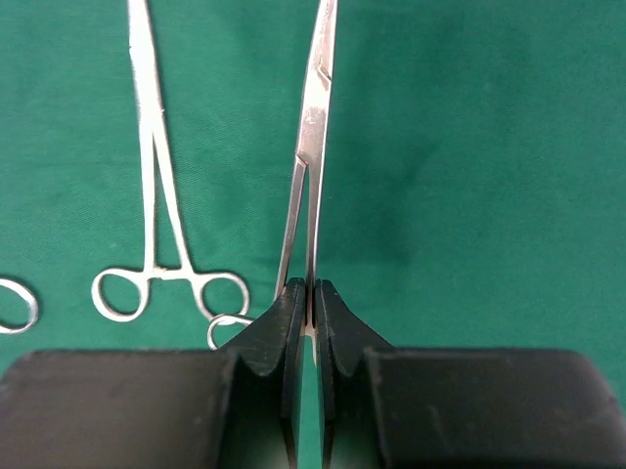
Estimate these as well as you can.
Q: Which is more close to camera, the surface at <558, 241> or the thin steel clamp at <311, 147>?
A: The thin steel clamp at <311, 147>
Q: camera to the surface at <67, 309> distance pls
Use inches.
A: 7.0 in
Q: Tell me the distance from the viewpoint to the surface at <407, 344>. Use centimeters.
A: 19.8 cm
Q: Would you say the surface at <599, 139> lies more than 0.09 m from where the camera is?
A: Yes
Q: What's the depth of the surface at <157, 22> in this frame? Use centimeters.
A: 12.8 cm
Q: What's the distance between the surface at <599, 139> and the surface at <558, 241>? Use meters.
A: 0.047 m
